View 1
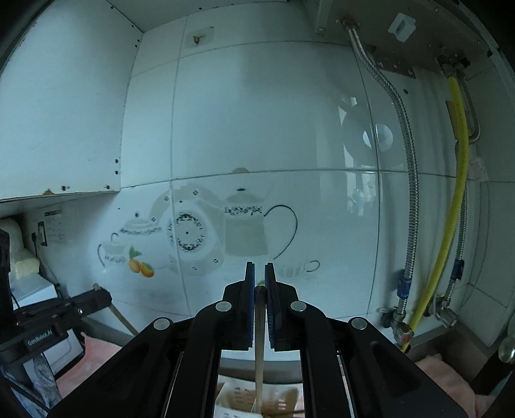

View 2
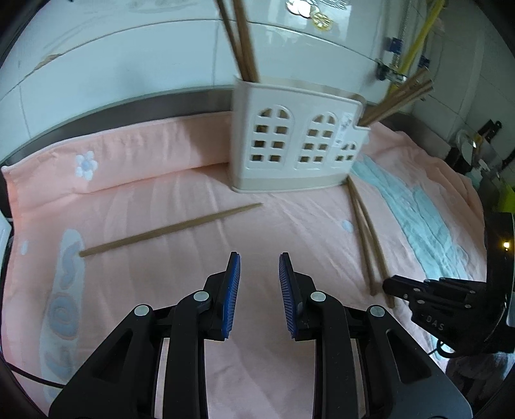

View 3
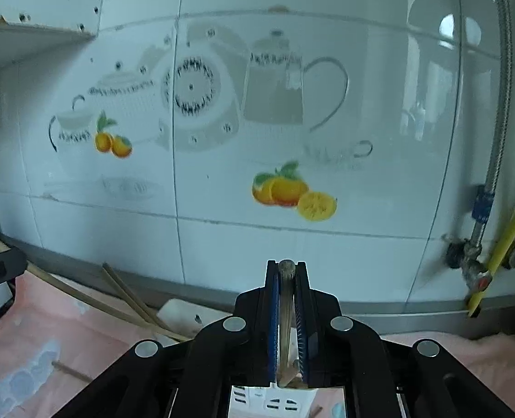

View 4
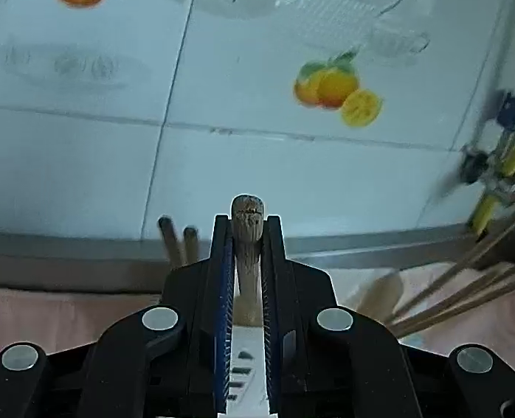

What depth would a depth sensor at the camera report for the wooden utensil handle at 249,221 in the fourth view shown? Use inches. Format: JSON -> {"result_in": 4.7}
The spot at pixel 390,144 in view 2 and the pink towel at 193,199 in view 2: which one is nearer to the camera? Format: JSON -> {"result": "pink towel at 193,199 in view 2"}
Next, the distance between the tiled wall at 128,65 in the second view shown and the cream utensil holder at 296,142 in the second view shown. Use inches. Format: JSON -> {"result_in": 9.9}
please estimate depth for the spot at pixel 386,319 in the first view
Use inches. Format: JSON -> {"result_in": 11.0}
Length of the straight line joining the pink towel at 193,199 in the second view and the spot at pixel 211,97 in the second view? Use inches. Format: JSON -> {"result_in": 5.7}
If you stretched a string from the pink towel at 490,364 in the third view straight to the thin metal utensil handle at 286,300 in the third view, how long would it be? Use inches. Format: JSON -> {"result_in": 18.3}
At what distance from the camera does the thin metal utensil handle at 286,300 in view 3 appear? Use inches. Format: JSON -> {"result_in": 4.3}
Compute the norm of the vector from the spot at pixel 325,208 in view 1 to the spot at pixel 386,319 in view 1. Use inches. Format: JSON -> {"result_in": 9.9}
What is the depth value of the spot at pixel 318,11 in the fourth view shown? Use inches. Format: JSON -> {"result_in": 12.8}
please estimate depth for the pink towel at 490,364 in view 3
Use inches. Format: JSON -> {"result_in": 11.4}
